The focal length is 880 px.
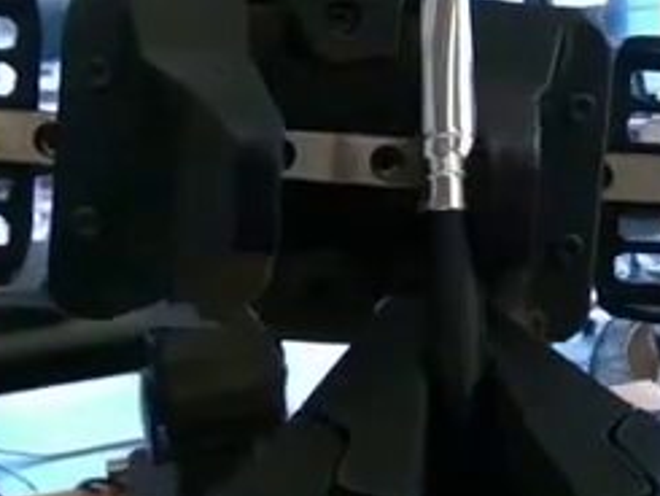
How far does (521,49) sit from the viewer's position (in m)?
0.15

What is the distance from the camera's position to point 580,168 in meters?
0.16

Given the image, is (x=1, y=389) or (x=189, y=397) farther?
(x=1, y=389)

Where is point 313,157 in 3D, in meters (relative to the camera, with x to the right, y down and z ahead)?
(-0.003, -0.017, 0.167)

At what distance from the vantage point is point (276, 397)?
1.801 ft

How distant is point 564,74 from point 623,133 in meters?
0.03

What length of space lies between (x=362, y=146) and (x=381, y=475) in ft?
0.36

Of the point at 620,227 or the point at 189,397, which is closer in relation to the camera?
the point at 620,227

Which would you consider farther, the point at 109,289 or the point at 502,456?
the point at 109,289

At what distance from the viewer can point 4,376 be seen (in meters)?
1.02

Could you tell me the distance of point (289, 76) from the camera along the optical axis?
174 millimetres

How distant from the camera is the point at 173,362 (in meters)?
0.54

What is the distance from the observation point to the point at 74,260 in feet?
0.50

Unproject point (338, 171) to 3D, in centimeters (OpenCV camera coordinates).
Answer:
(0.2, -1.5, 16.7)

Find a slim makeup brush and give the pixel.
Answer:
[437, 76]

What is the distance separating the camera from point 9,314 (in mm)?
1037

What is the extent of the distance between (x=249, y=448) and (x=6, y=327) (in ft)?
1.92
